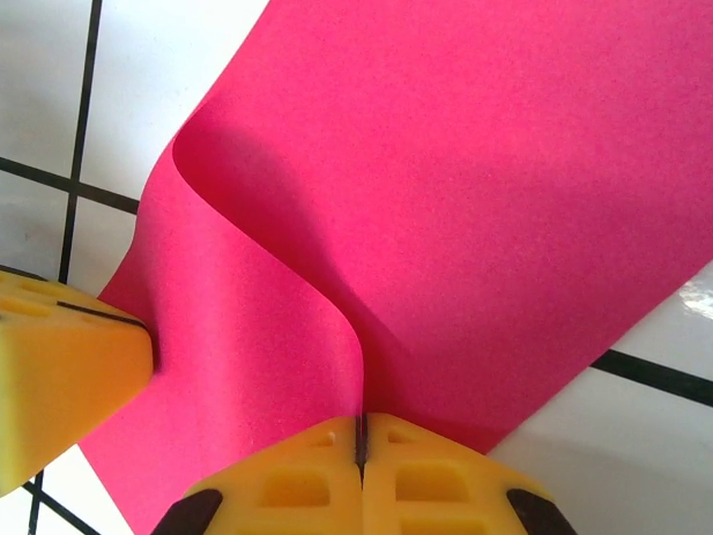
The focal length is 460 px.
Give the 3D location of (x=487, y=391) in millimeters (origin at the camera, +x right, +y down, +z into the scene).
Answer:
(24, 23, 83)

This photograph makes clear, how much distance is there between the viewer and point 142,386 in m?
0.114

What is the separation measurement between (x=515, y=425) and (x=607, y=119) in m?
0.054

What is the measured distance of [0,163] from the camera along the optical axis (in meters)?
0.143

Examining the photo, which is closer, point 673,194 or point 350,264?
point 673,194

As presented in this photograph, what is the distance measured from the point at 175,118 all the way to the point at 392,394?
8.4cm

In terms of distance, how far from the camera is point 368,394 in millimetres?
92

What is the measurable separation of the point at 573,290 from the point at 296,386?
0.058 m

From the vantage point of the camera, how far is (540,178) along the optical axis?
7.8 centimetres

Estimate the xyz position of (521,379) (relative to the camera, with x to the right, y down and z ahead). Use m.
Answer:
(0.029, 0.020, 0.081)

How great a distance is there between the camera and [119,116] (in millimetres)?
120

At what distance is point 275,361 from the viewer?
10.0cm

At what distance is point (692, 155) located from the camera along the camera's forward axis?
0.069 metres

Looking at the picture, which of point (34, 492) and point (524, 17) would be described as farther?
point (34, 492)

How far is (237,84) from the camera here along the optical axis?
0.337 feet

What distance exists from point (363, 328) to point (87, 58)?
0.107 meters

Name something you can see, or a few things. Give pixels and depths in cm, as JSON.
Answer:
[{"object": "sheet", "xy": [467, 164], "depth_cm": 8.3}]

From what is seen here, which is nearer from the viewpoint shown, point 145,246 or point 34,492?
point 145,246
